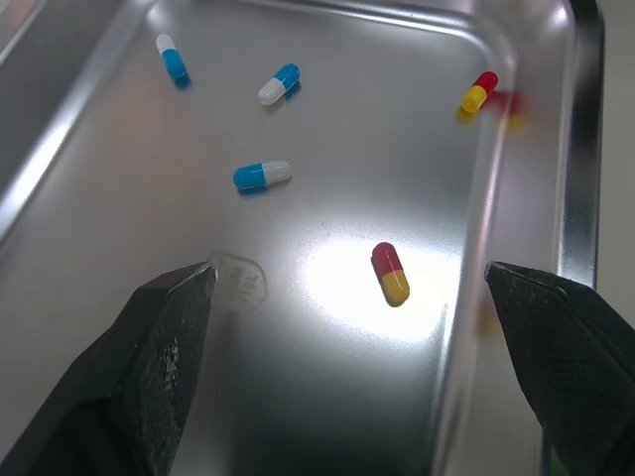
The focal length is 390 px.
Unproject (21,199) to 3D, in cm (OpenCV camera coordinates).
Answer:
(-10.9, -1.4, 14.1)

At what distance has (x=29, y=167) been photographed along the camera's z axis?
144mm

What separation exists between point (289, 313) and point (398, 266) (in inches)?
1.48

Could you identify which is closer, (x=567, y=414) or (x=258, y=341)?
(x=567, y=414)

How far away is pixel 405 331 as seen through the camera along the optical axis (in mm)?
120

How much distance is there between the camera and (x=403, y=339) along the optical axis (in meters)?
0.119

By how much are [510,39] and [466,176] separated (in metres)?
0.064

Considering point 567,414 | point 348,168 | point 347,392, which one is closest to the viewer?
point 567,414

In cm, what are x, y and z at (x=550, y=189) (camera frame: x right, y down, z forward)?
(6.8, -1.4, 11.3)

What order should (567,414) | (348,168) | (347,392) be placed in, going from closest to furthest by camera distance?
1. (567,414)
2. (347,392)
3. (348,168)

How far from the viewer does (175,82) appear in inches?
6.44

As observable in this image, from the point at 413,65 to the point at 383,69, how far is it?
0.49 inches

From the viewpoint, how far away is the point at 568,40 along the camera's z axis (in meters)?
0.130

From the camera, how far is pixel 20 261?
0.136 metres

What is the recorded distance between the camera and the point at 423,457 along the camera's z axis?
10.5 cm

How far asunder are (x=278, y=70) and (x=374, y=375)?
119 mm

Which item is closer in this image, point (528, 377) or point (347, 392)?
point (528, 377)

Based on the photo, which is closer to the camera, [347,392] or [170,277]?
[170,277]

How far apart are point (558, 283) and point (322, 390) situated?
71 millimetres

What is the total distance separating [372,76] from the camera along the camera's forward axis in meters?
0.161

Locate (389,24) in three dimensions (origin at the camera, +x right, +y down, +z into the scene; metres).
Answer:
(0.031, -0.095, 0.170)

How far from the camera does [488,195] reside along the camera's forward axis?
0.138 metres

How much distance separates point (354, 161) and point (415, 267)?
46mm
